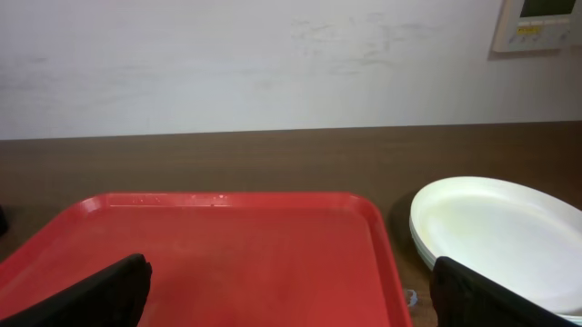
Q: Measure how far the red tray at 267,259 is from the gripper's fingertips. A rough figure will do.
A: 24 cm
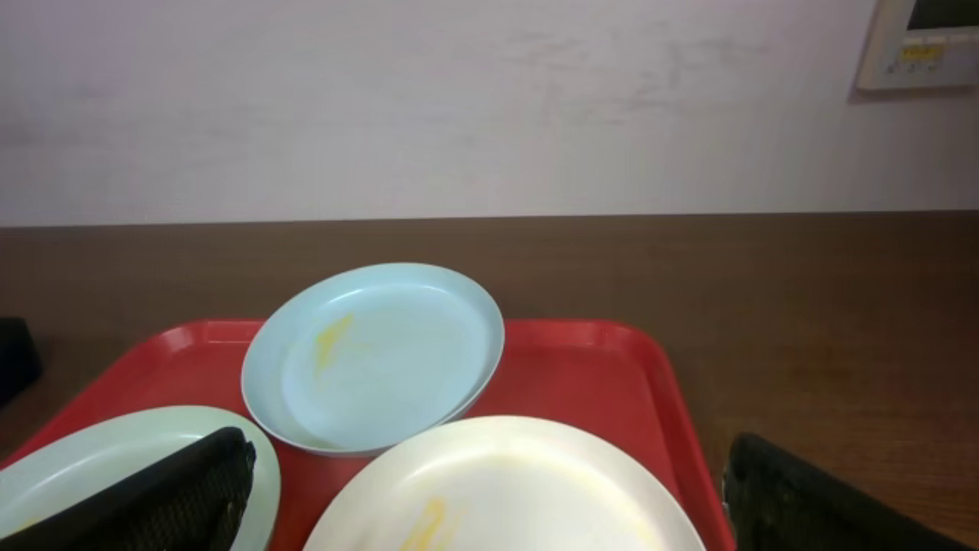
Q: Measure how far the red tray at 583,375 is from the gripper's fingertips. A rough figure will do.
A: 28 cm
